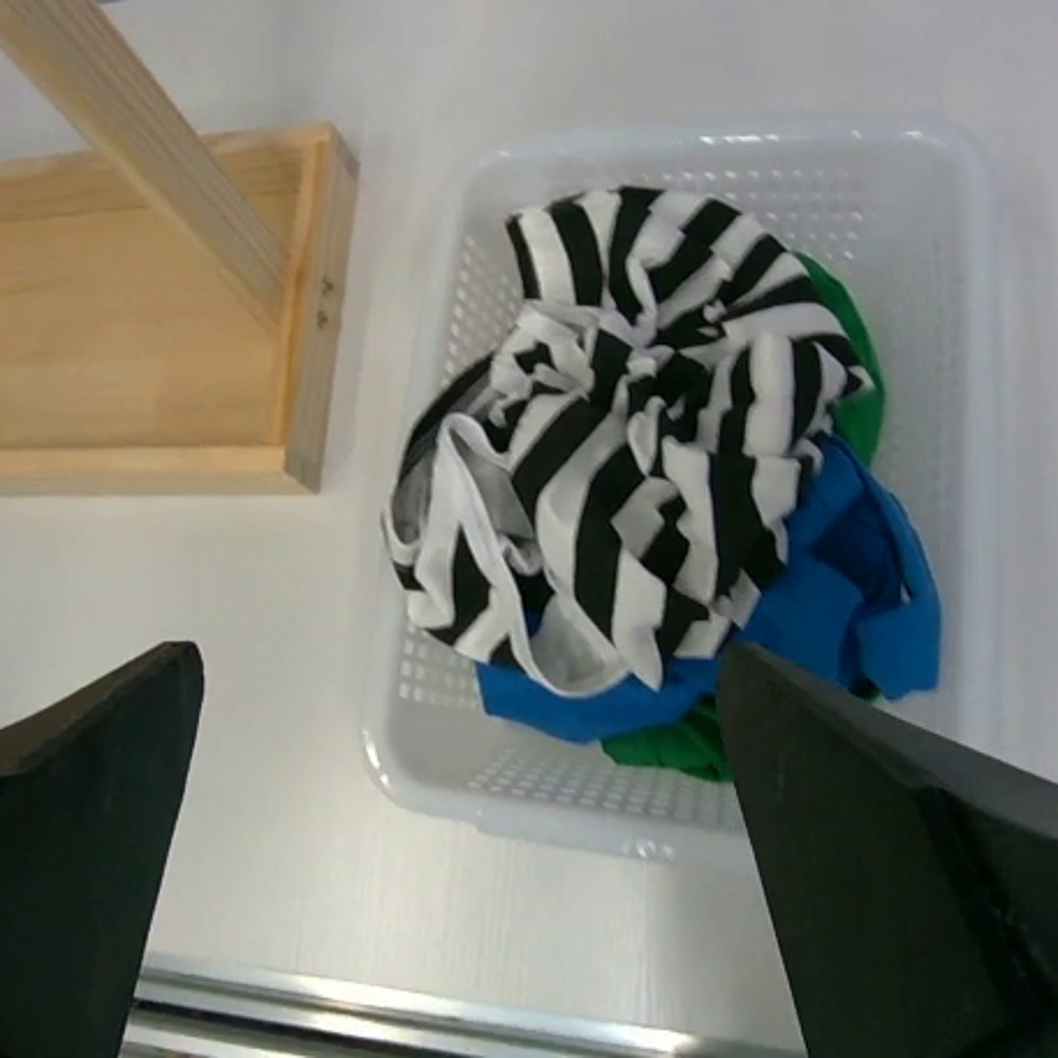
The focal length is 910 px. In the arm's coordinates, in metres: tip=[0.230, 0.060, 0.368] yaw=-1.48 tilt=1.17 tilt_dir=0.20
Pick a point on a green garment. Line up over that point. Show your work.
Green garment: pixel (686, 744)
Going straight down, the gripper lands at: (633, 753)
Error right in the image ≈ 0.025 m
Error up in the image ≈ 0.004 m
Image right, in the arm's axes = (cos(yaw), sin(yaw)) = (cos(-1.48), sin(-1.48)) = (0.091, -0.996)
Image up, in the arm's axes = (-sin(yaw), cos(yaw)) = (0.996, 0.091)
Move = error right × image right + error up × image up = 0.025 × (0.091, -0.996) + 0.004 × (0.996, 0.091) = (0.006, -0.025) m
New position = tip + move = (0.230, 0.060) + (0.006, -0.025) = (0.236, 0.035) m
Distance to move = √(0.006² + (-0.025)²) = 0.026 m
Already lined up (within 0.02 m)? 0.026 ≥ 0.02, so no
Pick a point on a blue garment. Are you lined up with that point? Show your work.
Blue garment: pixel (853, 612)
Going straight down, the gripper lands at: (633, 753)
Error right in the image ≈ 0.098 m
Error up in the image ≈ 0.050 m
Image right, in the arm's axes = (cos(yaw), sin(yaw)) = (cos(-1.48), sin(-1.48)) = (0.091, -0.996)
Image up, in the arm's axes = (-sin(yaw), cos(yaw)) = (0.996, 0.091)
Move = error right × image right + error up × image up = 0.098 × (0.091, -0.996) + 0.050 × (0.996, 0.091) = (0.059, -0.093) m
New position = tip + move = (0.230, 0.060) + (0.059, -0.093) = (0.289, -0.033) m
Distance to move = √(0.059² + (-0.093)²) = 0.110 m
Lined up (within 0.02 m)? 0.110 ≥ 0.02, so no
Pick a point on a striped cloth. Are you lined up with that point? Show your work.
Striped cloth: pixel (600, 485)
Going straight down, the gripper lands at: (633, 753)
Error right in the image ≈ 0.001 m
Error up in the image ≈ 0.104 m
Image right, in the arm's axes = (cos(yaw), sin(yaw)) = (cos(-1.48), sin(-1.48)) = (0.091, -0.996)
Image up, in the arm's axes = (-sin(yaw), cos(yaw)) = (0.996, 0.091)
Move = error right × image right + error up × image up = 0.001 × (0.091, -0.996) + 0.104 × (0.996, 0.091) = (0.104, 0.008) m
New position = tip + move = (0.230, 0.060) + (0.104, 0.008) = (0.334, 0.068) m
Distance to move = √(0.104² + 0.008²) = 0.104 m
Lined up (within 0.02 m)? 0.104 ≥ 0.02, so no
